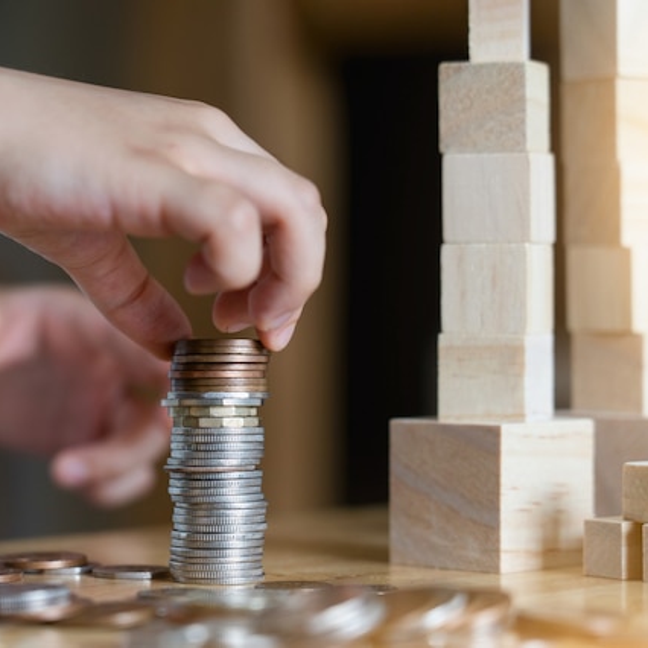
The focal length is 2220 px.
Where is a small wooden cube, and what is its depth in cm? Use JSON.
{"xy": [490, 493], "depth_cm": 57.1}
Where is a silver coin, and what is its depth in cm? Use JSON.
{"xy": [17, 595], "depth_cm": 46.8}
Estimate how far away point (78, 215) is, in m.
0.494
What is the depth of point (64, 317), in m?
0.738
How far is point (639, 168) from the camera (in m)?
0.631
